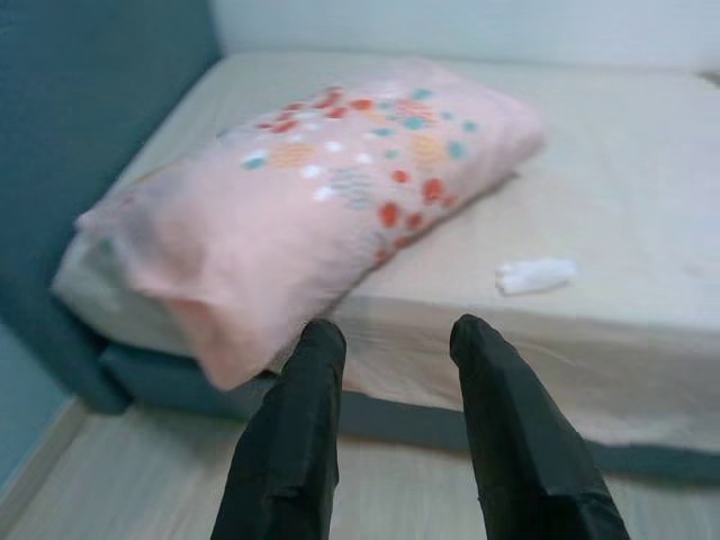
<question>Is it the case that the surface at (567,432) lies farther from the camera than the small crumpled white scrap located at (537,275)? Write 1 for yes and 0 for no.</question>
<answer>0</answer>
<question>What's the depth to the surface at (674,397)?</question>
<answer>61.2 cm</answer>
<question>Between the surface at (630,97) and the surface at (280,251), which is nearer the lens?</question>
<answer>the surface at (280,251)</answer>
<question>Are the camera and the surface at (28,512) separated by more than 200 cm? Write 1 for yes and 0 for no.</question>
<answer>0</answer>
